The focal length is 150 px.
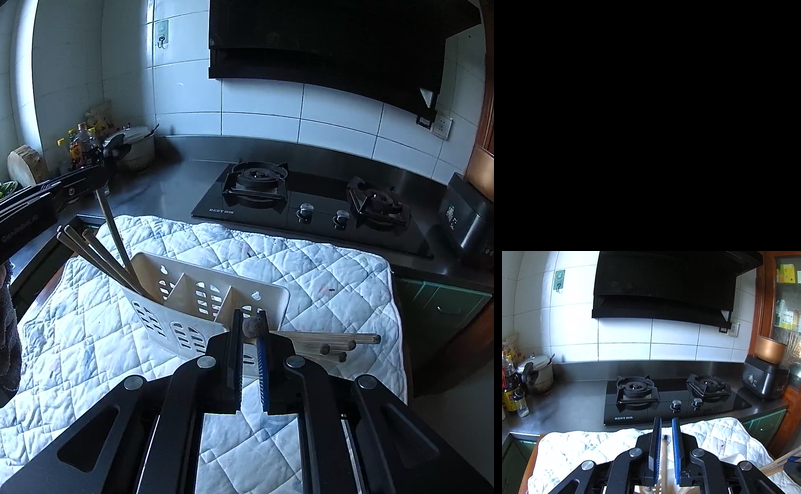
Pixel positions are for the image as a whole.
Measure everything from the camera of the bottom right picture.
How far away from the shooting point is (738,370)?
3.734 feet

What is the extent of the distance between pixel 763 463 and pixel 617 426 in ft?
1.72

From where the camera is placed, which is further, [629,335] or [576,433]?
[629,335]

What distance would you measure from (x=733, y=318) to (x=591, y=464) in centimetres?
123.3

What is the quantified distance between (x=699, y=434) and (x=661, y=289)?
0.74 metres

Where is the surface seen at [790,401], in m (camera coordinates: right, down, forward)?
(0.937, 0.184, 0.720)

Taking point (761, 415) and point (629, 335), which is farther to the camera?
point (629, 335)

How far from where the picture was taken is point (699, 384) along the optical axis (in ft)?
2.73

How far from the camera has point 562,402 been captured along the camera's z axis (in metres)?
0.66

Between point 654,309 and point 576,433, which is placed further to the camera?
point 654,309

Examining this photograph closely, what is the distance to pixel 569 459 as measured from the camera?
342 millimetres

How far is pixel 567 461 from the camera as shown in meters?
0.33

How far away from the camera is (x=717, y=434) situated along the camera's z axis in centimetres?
47.3

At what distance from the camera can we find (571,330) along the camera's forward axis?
82.7 cm

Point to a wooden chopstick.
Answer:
(664, 459)

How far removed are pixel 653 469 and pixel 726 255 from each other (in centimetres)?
96.7

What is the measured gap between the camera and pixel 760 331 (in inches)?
39.43

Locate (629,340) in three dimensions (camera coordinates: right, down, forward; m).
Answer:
(-0.134, -0.193, 0.928)
